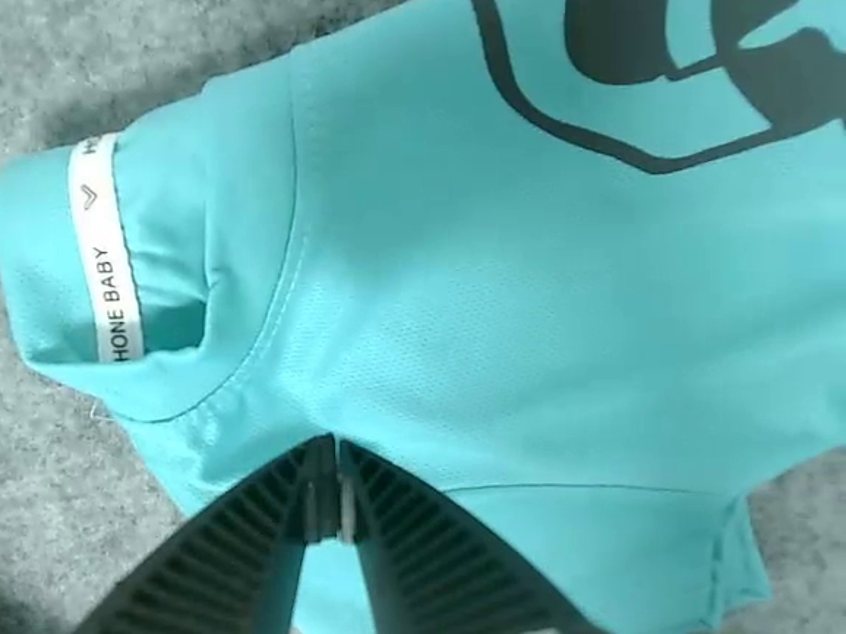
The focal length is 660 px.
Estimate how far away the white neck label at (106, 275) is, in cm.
14.5
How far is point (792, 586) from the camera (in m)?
0.202
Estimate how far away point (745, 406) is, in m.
0.175
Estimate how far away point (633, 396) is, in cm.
17.4
